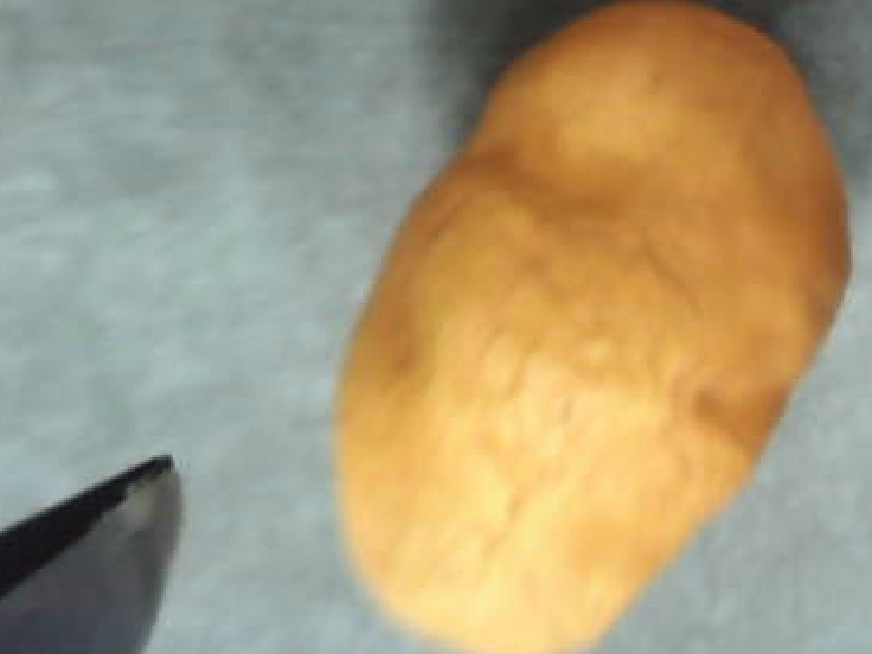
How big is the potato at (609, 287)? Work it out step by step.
Actual size ≈ 9.1 cm
Opposite edges: (423, 633), (750, 26)
Size in pixels = √((750 - 423)² + (633 - 26)²) = 689 px
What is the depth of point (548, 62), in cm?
12.5
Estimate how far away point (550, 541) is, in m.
0.132
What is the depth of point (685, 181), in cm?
11.7
